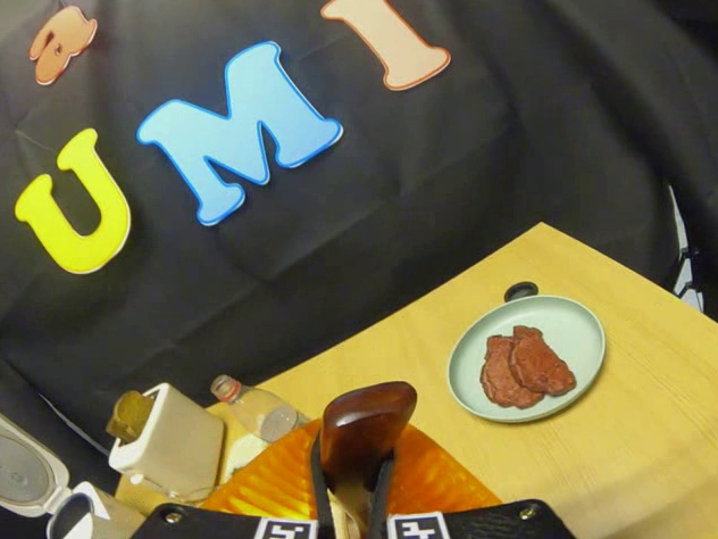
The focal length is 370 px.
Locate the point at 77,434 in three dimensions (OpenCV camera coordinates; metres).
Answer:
(-0.815, 0.557, 0.724)

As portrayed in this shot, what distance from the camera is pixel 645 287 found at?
0.370 m

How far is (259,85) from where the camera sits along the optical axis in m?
0.625

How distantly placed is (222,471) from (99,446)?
601mm

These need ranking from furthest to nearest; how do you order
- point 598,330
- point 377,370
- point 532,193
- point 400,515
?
point 532,193
point 377,370
point 598,330
point 400,515

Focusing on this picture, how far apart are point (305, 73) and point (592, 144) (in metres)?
0.625

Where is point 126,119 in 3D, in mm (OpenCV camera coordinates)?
(-502, -367, 615)

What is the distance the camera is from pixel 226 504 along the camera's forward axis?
7.6 cm

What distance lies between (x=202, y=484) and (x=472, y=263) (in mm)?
723

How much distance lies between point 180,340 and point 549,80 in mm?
1060

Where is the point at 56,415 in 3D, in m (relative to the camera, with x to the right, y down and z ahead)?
(-0.862, 0.484, 0.694)

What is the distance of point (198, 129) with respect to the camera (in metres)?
0.641

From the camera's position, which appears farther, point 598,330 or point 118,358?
point 118,358

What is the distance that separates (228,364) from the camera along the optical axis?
2.672 ft

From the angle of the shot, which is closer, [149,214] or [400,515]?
[400,515]

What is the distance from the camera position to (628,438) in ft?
0.806

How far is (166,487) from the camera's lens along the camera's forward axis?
447mm

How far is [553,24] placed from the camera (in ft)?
1.694

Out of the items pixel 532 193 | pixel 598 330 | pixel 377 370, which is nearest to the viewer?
pixel 598 330

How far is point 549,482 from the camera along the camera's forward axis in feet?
0.869

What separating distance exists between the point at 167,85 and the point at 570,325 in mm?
869

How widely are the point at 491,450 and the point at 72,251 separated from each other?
3.063ft
